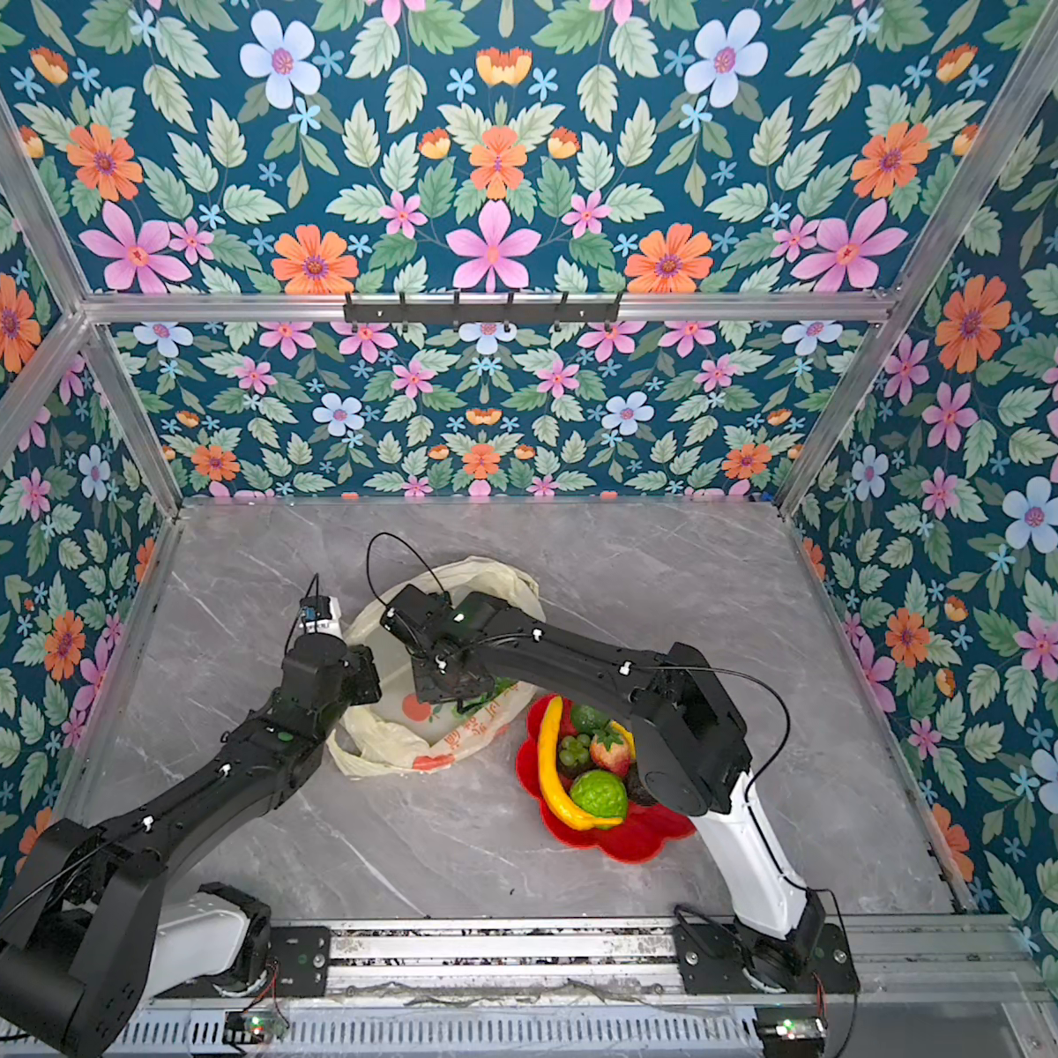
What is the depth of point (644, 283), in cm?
94.0
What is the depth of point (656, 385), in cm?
108.4
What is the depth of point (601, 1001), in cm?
73.2
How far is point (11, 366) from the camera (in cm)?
84.3
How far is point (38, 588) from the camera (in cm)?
90.0
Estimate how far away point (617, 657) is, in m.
0.588
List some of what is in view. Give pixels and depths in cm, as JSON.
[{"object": "yellow fake banana", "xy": [563, 801], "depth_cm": 82.2}, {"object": "black hook rail", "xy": [457, 313], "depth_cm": 93.2}, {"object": "aluminium base rail", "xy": [552, 955], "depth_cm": 76.8}]
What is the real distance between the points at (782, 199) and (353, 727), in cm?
89.9
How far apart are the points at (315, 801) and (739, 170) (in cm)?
99.0
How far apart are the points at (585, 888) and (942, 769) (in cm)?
53.7
